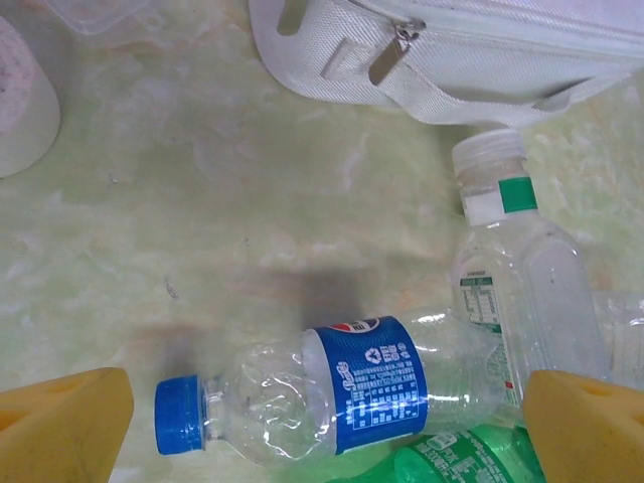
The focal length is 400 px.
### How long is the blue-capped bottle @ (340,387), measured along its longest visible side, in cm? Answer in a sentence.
In real life, the blue-capped bottle @ (340,387) is about 15.5 cm long.

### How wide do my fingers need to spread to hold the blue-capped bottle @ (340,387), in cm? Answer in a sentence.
In reality, the blue-capped bottle @ (340,387) is 5.2 cm wide.

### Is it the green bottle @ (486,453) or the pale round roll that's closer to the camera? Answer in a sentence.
For the green bottle @ (486,453) versus the pale round roll, closer to the camera is the pale round roll.

